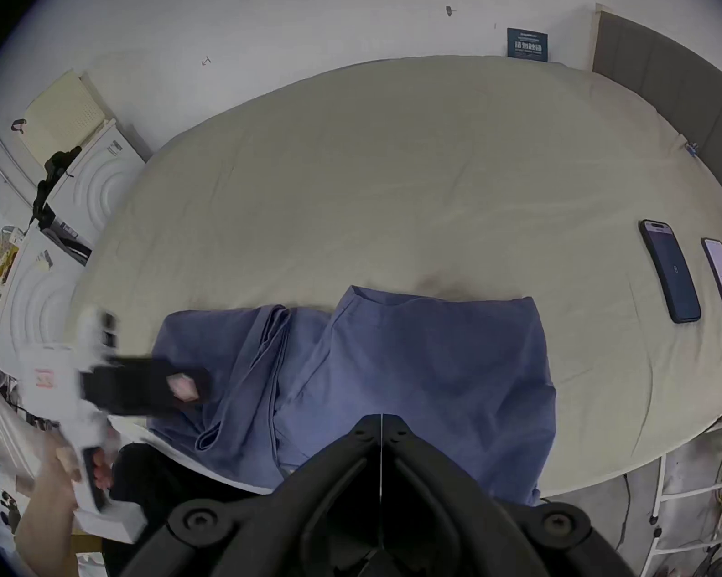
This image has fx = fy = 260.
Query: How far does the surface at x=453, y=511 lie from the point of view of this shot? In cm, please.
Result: Seen from the camera, the surface at x=453, y=511 lies at a depth of 4.1 cm.
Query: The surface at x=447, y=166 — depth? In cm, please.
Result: The distance between the lens and the surface at x=447, y=166 is 31.9 cm.
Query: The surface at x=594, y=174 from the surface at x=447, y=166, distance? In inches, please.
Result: Taking depth into account, the surface at x=594, y=174 and the surface at x=447, y=166 are 9.3 in apart.
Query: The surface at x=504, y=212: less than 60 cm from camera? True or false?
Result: True
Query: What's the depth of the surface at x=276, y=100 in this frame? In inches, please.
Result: The distance from the camera to the surface at x=276, y=100 is 28.1 in.
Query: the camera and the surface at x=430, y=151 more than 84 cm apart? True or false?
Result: False
